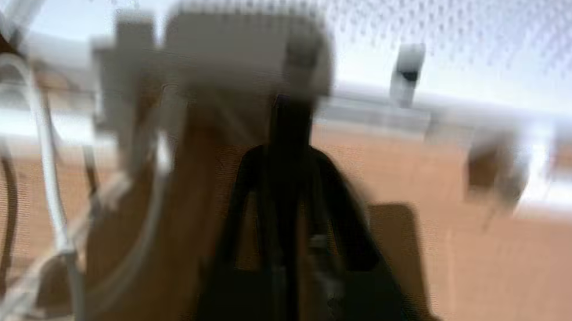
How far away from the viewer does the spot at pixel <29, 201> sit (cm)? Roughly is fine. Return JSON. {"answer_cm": 12}
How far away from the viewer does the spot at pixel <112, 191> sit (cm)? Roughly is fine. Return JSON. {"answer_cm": 13}
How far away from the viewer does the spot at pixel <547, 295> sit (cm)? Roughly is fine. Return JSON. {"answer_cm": 15}
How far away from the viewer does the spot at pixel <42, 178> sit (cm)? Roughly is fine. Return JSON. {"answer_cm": 12}
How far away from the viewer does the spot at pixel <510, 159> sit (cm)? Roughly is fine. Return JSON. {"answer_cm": 13}
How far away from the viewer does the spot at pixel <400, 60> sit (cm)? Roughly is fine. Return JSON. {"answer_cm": 12}
